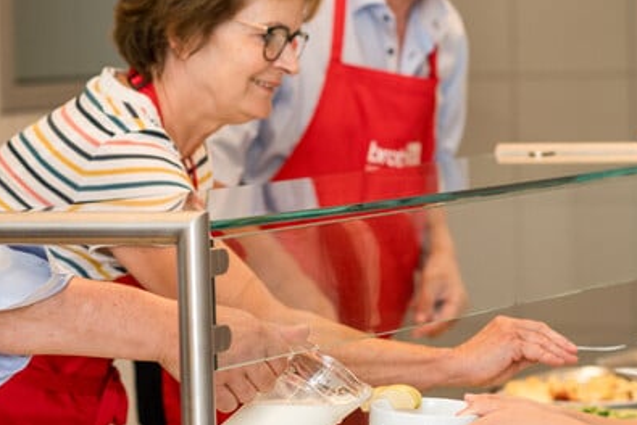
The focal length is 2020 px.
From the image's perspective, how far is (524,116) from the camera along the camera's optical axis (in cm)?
543

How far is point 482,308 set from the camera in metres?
2.38

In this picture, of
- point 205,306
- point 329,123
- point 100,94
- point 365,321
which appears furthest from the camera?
point 329,123

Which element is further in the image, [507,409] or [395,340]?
[395,340]

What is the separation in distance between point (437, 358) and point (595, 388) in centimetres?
62

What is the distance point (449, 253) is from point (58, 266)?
17.9 inches

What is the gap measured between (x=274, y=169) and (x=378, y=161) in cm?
20

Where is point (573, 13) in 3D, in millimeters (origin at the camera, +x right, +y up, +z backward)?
(673, 526, -5344)

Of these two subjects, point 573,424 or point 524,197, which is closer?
point 573,424

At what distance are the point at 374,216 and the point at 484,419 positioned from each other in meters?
0.25

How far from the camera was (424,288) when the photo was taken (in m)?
2.27

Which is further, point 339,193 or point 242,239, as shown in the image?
point 339,193

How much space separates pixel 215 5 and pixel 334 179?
0.27 meters

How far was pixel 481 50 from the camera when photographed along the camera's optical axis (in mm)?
5446

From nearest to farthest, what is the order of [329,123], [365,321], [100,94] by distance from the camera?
1. [365,321]
2. [100,94]
3. [329,123]

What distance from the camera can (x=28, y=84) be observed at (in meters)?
4.68

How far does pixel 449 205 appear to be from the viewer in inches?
87.1

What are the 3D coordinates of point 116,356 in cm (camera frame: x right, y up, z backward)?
(-20, -14, -201)

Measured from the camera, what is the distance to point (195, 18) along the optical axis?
2.58 m

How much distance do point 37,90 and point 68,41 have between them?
33cm

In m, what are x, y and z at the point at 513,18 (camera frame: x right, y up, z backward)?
(0.52, 0.52, -5.41)

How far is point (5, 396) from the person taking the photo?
8.49ft

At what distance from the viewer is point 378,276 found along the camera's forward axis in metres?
2.15
